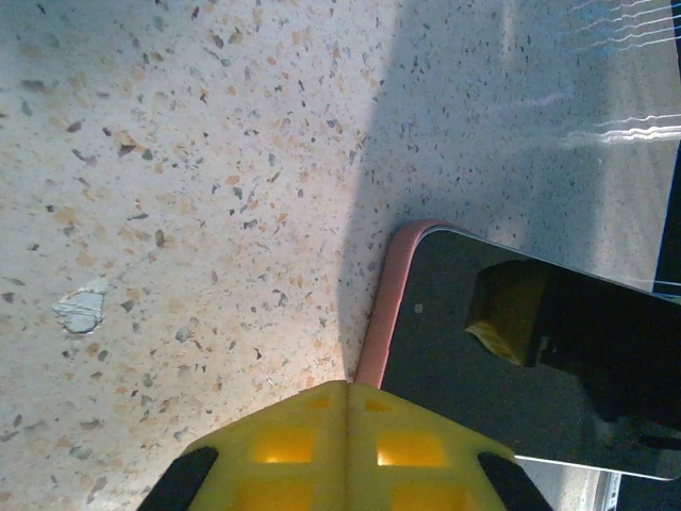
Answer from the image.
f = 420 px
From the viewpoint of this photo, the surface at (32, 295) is 0.072 m away.
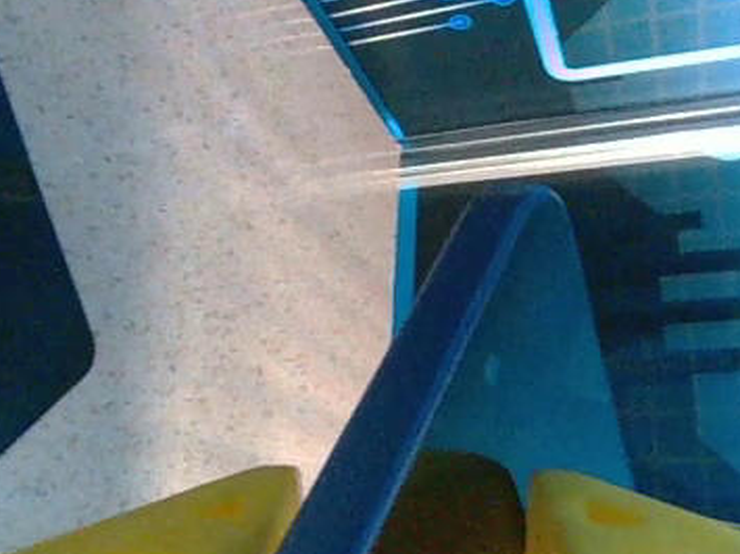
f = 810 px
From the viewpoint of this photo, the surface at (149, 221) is 0.377 m away.
